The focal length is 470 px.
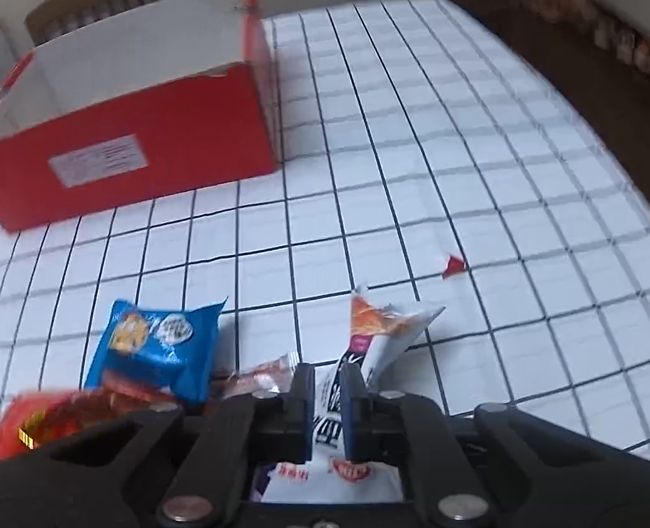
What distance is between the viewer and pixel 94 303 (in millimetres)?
309

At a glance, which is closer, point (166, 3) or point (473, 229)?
point (473, 229)

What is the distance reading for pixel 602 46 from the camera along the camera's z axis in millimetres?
1820

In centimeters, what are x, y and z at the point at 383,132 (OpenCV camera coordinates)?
(4.9, -11.1, 38.2)

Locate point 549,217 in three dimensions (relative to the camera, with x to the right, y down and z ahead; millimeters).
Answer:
(158, -33, 302)

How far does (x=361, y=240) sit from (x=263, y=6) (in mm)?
1088

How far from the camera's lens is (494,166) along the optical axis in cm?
33.9

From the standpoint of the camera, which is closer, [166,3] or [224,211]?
[224,211]

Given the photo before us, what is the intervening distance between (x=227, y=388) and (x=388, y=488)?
0.107 metres

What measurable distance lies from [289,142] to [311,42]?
19.9cm

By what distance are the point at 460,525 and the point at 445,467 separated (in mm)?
15

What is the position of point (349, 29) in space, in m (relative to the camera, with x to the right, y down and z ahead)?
(0.030, -0.287, 0.518)

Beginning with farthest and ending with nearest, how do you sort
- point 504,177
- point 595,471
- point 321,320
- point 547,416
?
point 504,177 → point 321,320 → point 547,416 → point 595,471

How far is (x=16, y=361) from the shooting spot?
0.286 meters

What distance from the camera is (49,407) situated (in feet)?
0.640

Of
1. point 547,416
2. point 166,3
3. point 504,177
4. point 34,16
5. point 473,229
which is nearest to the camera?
point 547,416

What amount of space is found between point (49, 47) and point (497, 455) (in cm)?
56.2

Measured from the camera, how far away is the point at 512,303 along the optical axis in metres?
0.265

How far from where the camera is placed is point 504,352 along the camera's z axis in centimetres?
24.7

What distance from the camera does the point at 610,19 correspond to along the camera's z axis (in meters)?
1.790

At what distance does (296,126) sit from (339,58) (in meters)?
0.133

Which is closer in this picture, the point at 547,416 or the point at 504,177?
the point at 547,416

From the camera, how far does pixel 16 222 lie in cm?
36.3
